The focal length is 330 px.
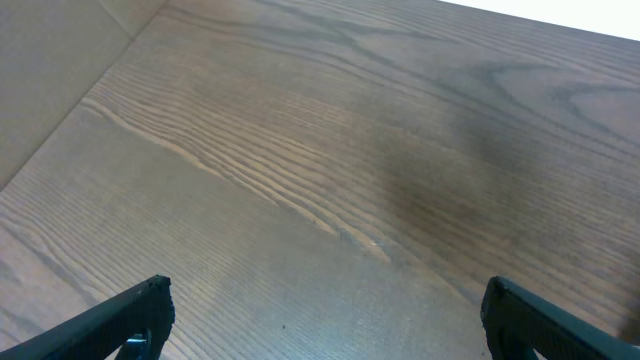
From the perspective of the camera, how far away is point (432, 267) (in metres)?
0.310

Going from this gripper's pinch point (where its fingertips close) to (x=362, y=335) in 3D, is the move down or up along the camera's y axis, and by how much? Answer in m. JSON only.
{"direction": "down", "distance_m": 0.109}

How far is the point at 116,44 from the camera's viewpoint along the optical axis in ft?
1.660

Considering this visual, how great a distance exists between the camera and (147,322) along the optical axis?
0.280 ft

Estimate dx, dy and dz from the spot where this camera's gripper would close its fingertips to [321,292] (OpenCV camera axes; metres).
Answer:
(0.000, 0.076, 0.224)

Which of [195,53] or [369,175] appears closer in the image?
[369,175]

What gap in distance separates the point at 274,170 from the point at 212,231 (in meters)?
0.098

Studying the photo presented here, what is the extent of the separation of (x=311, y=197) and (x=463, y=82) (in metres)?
0.224

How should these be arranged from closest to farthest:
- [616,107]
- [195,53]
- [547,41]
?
[616,107]
[547,41]
[195,53]

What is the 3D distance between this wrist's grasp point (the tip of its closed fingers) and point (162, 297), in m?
0.045

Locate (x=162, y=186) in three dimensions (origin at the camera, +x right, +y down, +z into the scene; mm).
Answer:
(-199, 7, 402)

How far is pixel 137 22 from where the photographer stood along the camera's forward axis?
1.705ft

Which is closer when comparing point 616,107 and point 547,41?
point 616,107

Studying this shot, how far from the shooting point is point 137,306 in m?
0.081

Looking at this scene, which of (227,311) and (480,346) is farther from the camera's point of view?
(227,311)

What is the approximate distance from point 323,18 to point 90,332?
47.8 cm

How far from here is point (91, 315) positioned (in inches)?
2.77

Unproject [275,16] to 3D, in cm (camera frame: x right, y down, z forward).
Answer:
(-7.0, -24.6, 48.3)

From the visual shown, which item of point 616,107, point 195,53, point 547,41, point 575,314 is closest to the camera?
point 575,314

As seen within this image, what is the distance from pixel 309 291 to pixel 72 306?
0.274m

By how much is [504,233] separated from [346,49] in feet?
0.966

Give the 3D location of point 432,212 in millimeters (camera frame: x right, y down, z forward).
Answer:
(112, 32, 329)

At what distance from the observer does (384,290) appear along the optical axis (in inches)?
12.20

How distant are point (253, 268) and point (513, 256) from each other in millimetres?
255

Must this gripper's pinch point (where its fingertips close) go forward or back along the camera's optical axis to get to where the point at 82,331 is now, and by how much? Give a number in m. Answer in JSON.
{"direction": "back", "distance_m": 0.030}

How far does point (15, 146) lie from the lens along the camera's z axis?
0.448 m

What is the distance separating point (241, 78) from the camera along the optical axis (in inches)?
17.60
